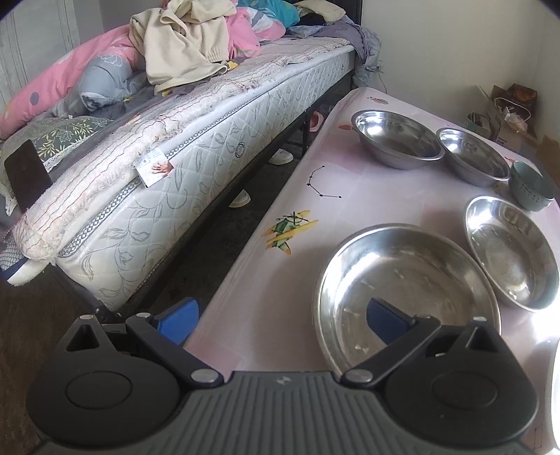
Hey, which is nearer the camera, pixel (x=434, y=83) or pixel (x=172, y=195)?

Pixel (x=172, y=195).

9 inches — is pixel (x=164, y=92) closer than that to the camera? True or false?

False.

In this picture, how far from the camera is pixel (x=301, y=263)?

10.9 inches.

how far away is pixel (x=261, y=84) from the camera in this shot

24.4 inches.

